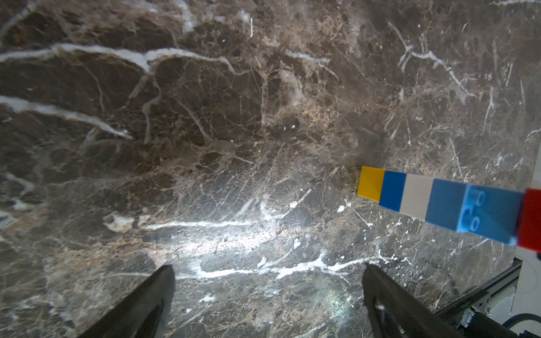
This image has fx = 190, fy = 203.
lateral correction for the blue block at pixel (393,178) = right by 11.2 cm
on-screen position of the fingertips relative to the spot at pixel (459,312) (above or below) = above
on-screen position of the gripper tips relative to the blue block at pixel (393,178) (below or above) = below
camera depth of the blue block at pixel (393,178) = 16.9 cm
